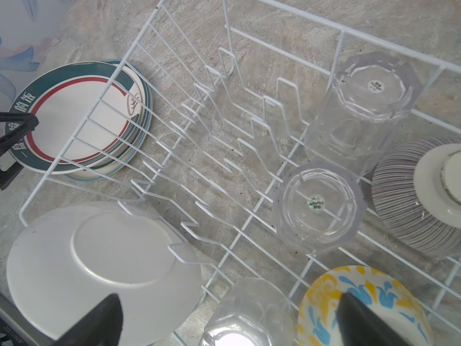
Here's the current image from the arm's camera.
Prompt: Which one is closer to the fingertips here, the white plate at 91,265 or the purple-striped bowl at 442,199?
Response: The white plate.

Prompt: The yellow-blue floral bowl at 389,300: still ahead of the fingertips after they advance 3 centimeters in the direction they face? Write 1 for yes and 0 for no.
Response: 1

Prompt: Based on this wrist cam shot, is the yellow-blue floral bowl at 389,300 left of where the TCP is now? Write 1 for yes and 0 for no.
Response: 0

